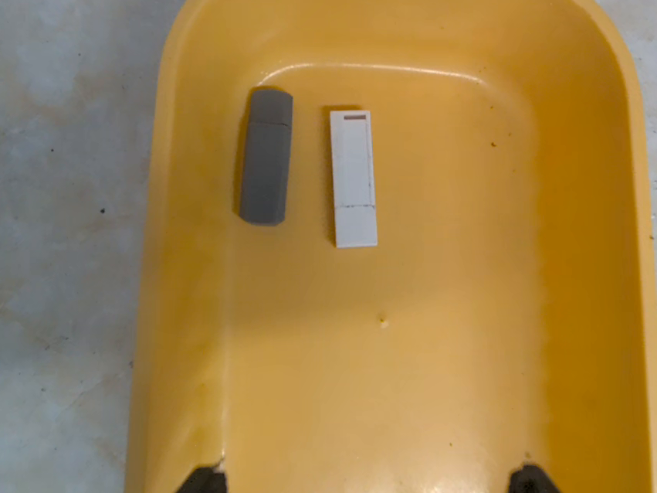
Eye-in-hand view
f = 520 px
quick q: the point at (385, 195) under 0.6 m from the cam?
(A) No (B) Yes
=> B
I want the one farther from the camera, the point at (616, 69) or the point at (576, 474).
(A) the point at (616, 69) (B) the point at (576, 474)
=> B
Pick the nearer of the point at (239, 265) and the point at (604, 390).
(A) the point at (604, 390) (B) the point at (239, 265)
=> A
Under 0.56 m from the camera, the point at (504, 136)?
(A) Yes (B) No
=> A
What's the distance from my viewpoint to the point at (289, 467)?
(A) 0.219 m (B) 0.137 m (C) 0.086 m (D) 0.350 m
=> A
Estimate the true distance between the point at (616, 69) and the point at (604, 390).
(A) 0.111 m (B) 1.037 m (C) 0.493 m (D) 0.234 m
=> A
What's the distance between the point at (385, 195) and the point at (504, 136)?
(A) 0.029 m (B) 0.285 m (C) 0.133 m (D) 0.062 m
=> D
